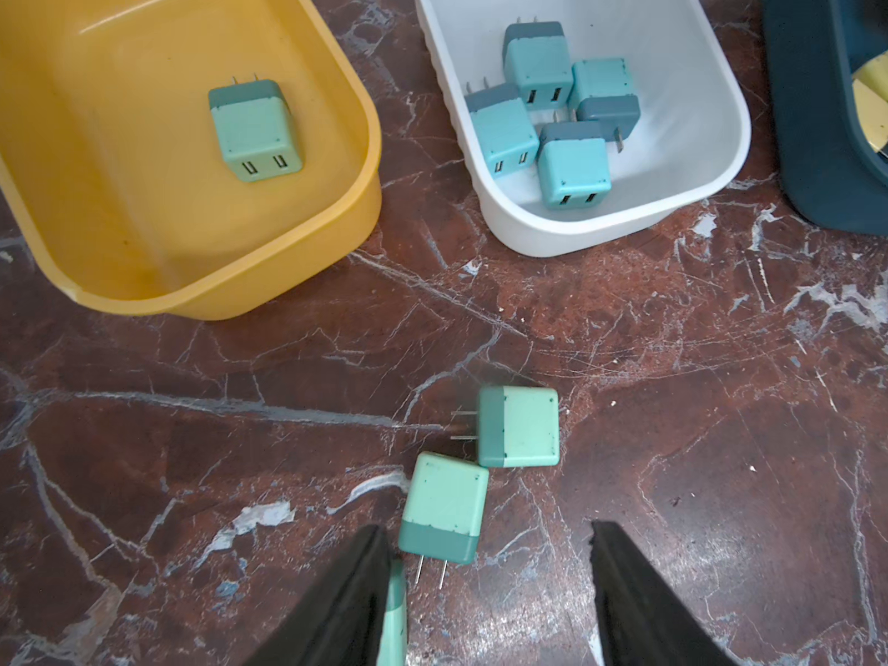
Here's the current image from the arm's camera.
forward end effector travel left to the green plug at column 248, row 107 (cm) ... 19.3
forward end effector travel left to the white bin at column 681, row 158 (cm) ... 21.1
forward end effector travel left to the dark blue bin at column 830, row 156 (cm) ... 19.5
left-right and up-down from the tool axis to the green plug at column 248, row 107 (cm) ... 14.4 to the left; 9.9 up
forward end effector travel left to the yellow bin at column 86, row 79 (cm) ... 22.5
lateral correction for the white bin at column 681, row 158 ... right
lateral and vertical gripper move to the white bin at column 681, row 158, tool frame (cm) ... 13.0 to the right; 7.2 up
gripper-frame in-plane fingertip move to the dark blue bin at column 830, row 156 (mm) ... 216 to the right; 74 up
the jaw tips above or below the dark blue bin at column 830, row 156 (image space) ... below
